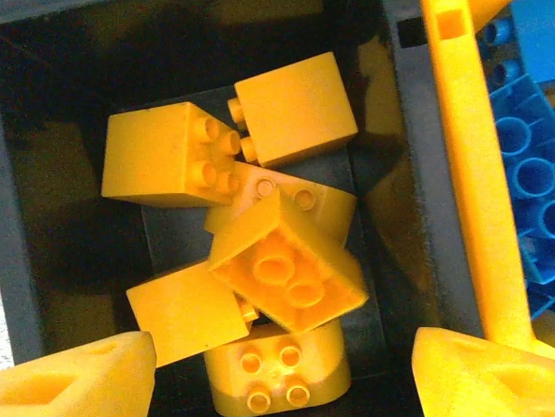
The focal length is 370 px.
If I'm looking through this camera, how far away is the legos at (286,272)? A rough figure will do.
roughly 12cm

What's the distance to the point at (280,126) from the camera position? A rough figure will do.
roughly 14cm

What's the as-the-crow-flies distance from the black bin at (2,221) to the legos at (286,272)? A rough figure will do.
roughly 8cm

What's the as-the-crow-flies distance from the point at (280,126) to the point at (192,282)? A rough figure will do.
roughly 7cm

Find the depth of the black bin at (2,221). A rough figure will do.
roughly 10cm

